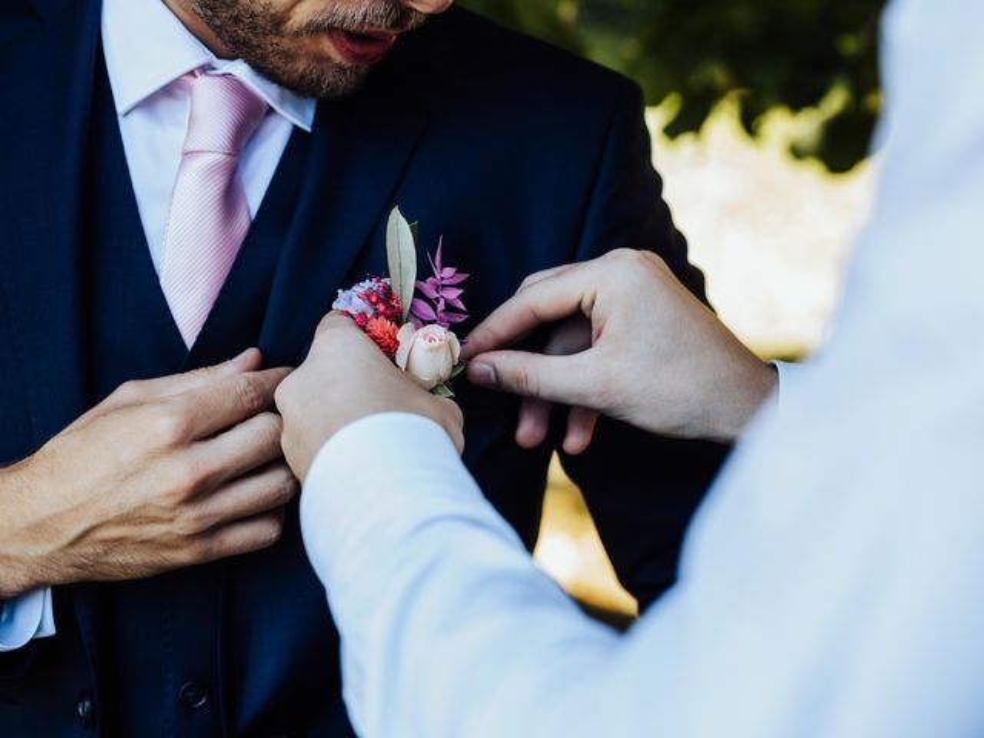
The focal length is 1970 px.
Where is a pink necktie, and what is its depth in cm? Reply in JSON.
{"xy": [206, 197], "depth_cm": 125.8}
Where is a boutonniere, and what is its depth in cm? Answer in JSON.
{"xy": [412, 309], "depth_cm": 119.7}
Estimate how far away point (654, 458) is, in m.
1.346
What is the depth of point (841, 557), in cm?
76.9
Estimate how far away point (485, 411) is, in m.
1.309
